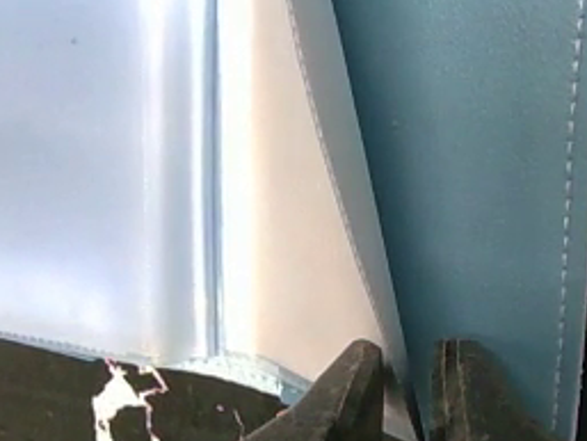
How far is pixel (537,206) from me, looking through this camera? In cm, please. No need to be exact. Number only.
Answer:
13
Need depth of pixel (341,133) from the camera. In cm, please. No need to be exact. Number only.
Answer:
15
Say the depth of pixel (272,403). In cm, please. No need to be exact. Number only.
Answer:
18
